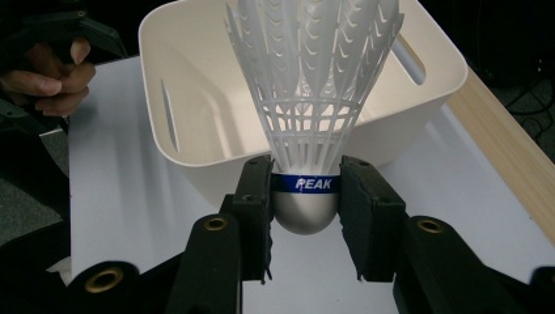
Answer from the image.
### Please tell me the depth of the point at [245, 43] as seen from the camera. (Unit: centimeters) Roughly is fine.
8

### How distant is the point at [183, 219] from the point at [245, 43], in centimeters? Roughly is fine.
29

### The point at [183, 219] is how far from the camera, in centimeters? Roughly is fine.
33

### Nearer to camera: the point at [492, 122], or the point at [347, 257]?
point at [347, 257]

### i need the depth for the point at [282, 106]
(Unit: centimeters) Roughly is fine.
8

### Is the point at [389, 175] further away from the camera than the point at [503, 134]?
No.

